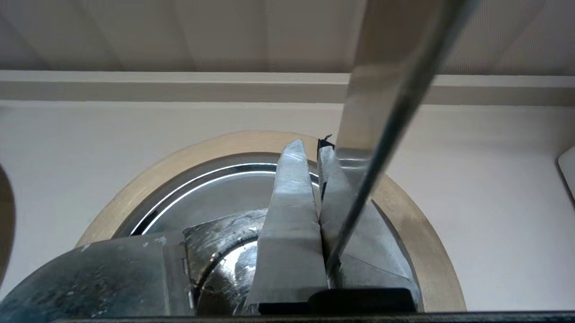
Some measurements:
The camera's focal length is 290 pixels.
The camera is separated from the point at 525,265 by 21.5 cm.
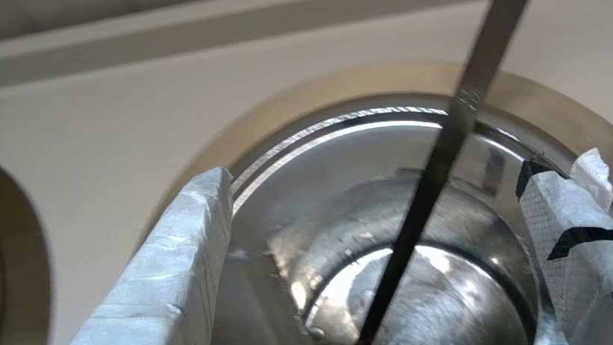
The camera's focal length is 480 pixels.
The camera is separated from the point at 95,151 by 31.2 cm.
